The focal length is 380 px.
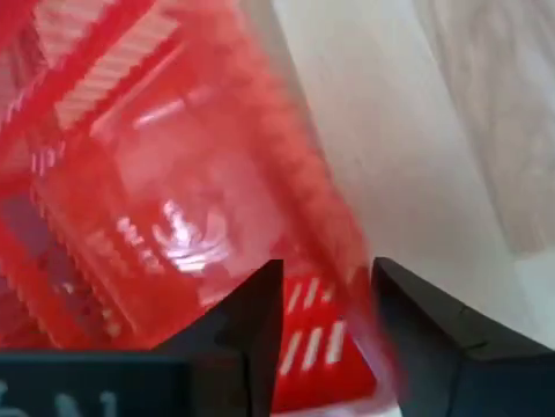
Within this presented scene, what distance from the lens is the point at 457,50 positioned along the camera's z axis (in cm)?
10.8

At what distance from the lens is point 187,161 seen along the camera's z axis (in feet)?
0.487

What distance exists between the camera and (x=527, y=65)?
0.098 m

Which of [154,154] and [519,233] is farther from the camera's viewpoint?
[154,154]

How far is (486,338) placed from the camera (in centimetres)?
6.0

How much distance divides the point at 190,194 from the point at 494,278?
111mm

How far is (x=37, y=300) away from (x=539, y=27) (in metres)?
0.235

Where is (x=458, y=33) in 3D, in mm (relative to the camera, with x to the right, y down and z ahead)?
(53, -52, 107)

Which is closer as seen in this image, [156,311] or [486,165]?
[486,165]

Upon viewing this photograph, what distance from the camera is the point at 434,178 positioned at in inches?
4.43

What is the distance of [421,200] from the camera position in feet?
0.376

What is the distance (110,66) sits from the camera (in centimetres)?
15.0

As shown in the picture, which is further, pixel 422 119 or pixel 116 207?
pixel 116 207

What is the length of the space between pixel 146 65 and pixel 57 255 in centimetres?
11.0

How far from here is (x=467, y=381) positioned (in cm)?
5.8

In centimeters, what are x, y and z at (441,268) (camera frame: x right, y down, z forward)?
(5.0, 1.8, 11.2)

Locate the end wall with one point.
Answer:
[328, 308]

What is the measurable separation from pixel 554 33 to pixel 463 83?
2.4 cm
